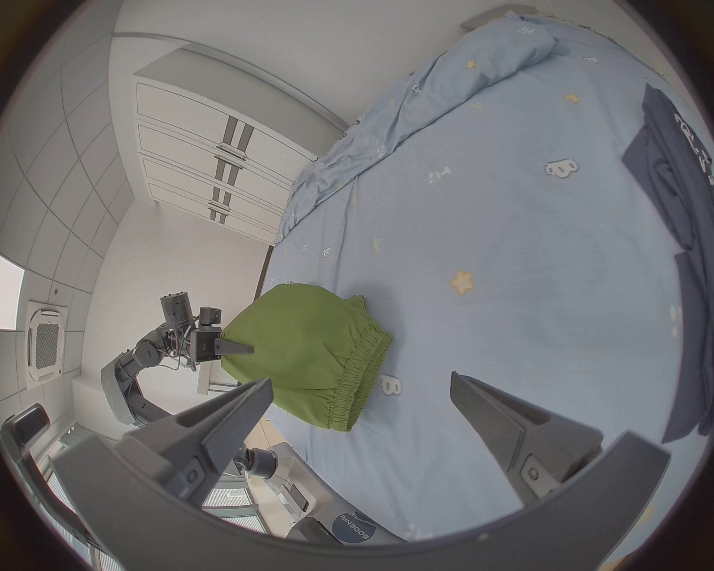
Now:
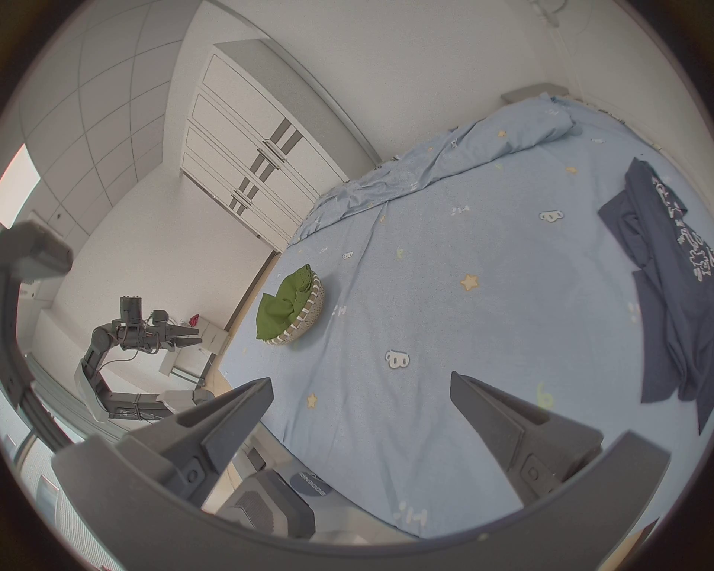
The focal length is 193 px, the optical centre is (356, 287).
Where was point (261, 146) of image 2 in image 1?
[217, 152]
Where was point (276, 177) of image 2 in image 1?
[243, 177]
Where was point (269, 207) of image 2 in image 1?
[248, 208]
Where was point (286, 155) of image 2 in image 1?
[244, 152]
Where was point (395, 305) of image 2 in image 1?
[379, 316]
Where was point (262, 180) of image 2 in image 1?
[231, 184]
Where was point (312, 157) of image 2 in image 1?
[271, 146]
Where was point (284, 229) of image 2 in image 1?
[270, 225]
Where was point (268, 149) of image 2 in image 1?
[225, 152]
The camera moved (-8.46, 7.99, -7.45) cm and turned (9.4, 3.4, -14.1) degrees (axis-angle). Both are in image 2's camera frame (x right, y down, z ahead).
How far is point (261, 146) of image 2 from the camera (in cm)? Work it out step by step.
Same point in image 1: (217, 152)
Lens distortion: too large to triangulate
Depth by eye ≈ 123.6 cm
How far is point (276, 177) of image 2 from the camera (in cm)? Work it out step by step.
Same point in image 1: (243, 177)
Lens distortion: too large to triangulate
Depth by eye ≈ 148.3 cm
